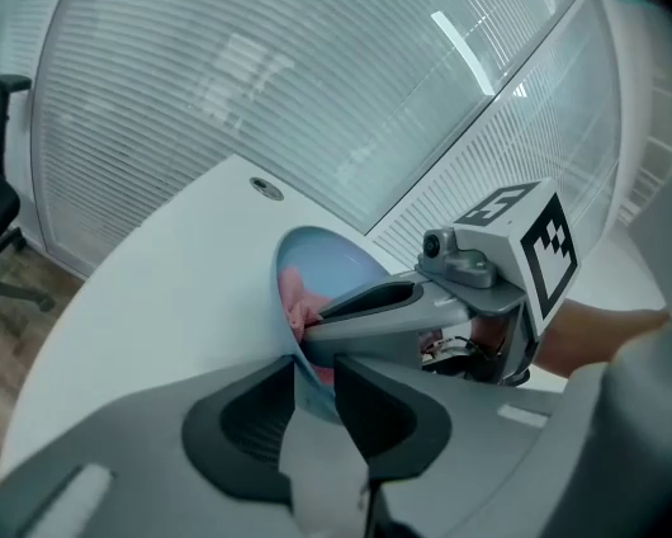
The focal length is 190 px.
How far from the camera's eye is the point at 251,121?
1.027 ft

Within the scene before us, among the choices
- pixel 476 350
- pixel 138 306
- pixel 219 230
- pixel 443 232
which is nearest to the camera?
pixel 138 306

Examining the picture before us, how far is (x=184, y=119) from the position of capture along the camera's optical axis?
26.8 centimetres

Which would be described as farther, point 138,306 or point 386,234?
point 386,234

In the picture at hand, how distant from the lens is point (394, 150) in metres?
0.411

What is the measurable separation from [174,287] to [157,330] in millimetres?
33

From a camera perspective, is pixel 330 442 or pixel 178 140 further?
pixel 178 140

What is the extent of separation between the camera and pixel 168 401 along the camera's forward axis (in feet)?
0.132

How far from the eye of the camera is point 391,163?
431 millimetres

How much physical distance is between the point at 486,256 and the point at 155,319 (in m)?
0.200

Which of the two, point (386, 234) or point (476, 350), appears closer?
point (476, 350)

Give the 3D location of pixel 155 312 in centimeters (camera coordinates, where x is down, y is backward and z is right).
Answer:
(2.7, -8.3, -10.5)

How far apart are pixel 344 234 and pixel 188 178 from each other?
1.316ft

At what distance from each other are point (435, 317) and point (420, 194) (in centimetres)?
47.9

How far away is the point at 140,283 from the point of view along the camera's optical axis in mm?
83

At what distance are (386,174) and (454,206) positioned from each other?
26.8cm

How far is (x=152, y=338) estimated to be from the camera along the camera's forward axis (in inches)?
2.94

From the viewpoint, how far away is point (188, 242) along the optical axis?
0.424 feet

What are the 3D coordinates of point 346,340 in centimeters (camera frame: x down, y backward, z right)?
(4.0, -10.3, 0.6)

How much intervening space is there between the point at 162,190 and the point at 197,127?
19.1 cm

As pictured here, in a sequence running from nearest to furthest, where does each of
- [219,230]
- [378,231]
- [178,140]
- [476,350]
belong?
[476,350] → [219,230] → [178,140] → [378,231]

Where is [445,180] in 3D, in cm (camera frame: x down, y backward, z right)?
(-24.5, -48.0, 31.4)

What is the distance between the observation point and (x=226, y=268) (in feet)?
0.474
